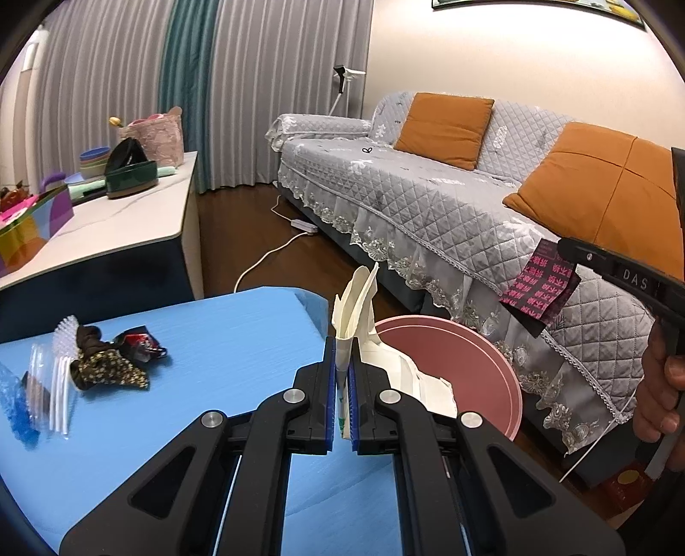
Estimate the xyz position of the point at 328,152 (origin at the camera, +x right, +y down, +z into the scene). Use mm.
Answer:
(-62, -527, 1008)

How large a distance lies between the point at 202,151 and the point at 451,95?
1.736m

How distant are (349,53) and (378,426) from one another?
259.0cm

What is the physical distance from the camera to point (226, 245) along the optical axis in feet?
3.665

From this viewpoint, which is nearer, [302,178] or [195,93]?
[302,178]

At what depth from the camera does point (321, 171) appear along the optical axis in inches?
40.84

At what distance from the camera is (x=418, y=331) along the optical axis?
39.4 cm

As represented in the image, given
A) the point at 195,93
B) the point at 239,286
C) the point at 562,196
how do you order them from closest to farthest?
the point at 562,196, the point at 239,286, the point at 195,93

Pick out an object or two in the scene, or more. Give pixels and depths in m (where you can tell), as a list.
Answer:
- dark patterned scrunchie (107, 368)
- cable (248, 269)
- cream paper bag (358, 300): 0.124 m
- pink trash bin (480, 355): 0.356 m
- white cabinet (107, 227)
- grey sofa (428, 193): 0.588 m

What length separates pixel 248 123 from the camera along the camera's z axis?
1.704 metres

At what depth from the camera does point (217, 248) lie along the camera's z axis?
108.4cm

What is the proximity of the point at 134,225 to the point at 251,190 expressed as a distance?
1.800 meters

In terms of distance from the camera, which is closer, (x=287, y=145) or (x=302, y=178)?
(x=302, y=178)

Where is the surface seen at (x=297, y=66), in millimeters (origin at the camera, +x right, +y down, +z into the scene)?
(-369, -1734, 1609)

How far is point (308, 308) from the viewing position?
0.421 m

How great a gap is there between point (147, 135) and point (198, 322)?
682 mm

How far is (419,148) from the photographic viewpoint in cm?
119.3

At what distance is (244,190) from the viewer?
74.73 inches
